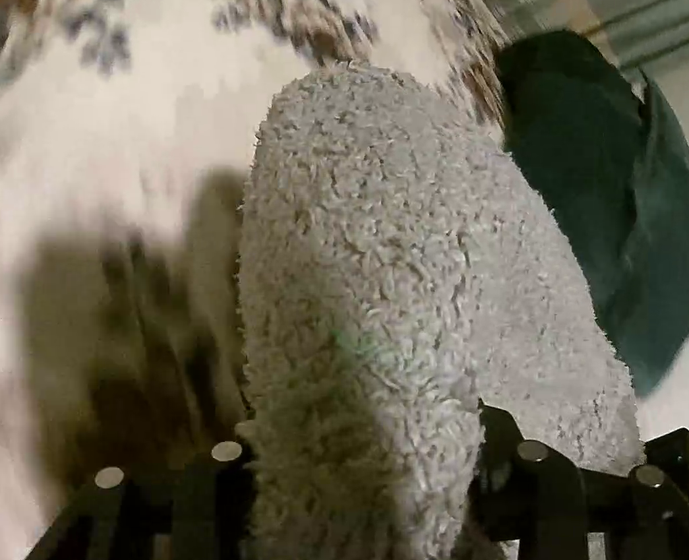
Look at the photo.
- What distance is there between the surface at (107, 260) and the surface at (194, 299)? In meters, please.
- 0.074 meters
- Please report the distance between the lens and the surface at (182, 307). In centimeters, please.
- 28.3 centimeters
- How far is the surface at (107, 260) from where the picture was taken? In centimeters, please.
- 24.9 centimeters
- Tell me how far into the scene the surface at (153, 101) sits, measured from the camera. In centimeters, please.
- 30.0 centimeters
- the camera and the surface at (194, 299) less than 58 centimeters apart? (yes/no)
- yes
